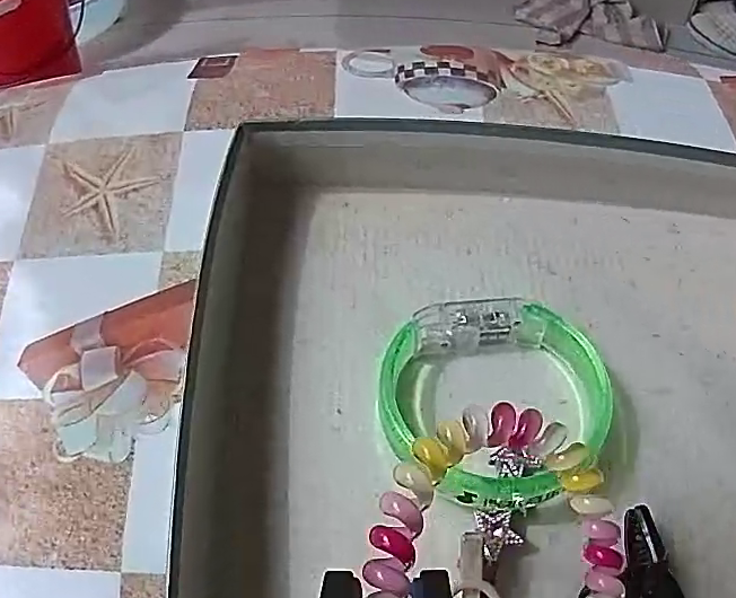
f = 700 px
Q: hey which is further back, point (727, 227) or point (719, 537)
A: Point (727, 227).
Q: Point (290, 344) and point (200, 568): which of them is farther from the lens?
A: Point (290, 344).
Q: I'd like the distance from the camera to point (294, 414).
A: About 227 mm.
